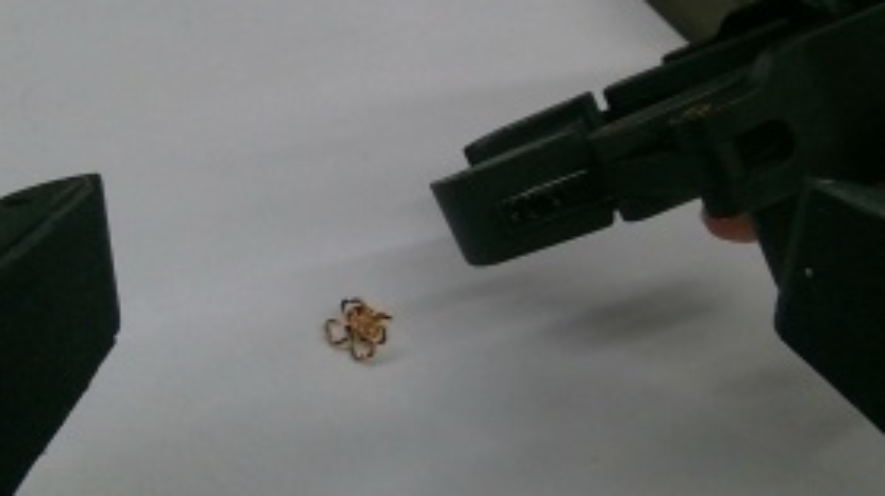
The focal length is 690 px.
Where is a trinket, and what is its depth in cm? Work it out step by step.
Location: (358, 326)
Endpoints: (336, 316), (383, 343)
Size in the image = sqrt((383 - 336)^2 + (343 - 316)^2) = 54 px
Physical size: about 1.6 cm
Depth = focal length * physical size / size in the image = 690 * 1.6 / 54 = 20.4 cm
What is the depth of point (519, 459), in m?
0.188
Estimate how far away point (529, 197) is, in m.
0.165
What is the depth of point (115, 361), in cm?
18.2
